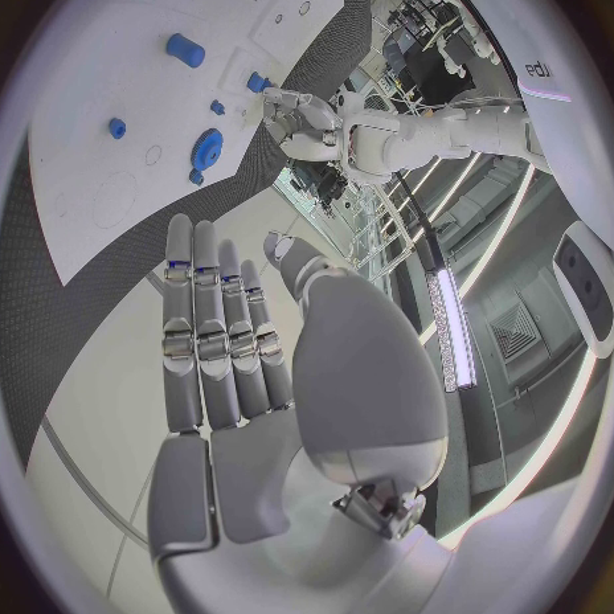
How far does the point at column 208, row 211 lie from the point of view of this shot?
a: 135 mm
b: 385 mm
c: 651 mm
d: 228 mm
b
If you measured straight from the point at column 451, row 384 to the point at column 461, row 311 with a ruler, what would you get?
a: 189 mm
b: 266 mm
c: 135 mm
a
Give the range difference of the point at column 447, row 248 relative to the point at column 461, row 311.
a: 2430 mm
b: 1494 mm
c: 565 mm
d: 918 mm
b
